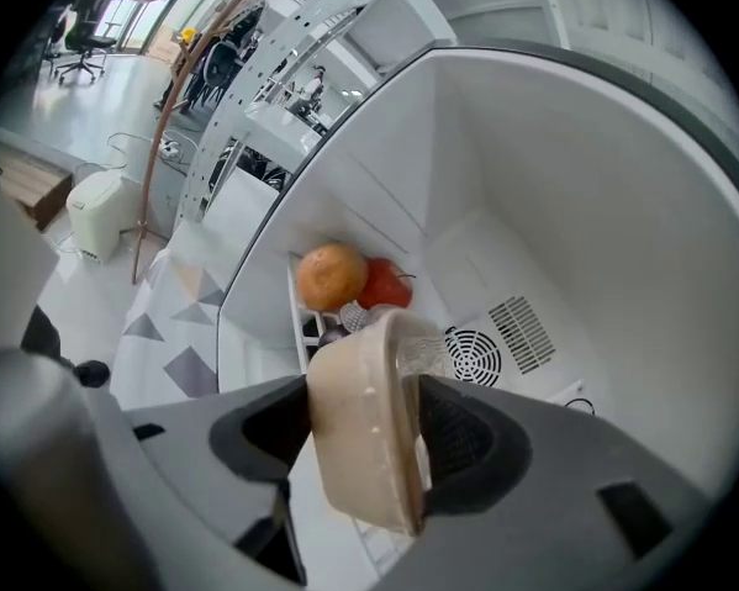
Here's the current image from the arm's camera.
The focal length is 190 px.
distance from pixel column 380, row 222 to pixel column 202, row 317 (inches)	13.6
pixel column 437, row 232 distance from lens (inches)	9.7
depth of pixel column 231, row 347 (inches)	9.8
estimated 3D distance, pixel column 470, row 223 to pixel column 454, row 220 (inches)	1.1
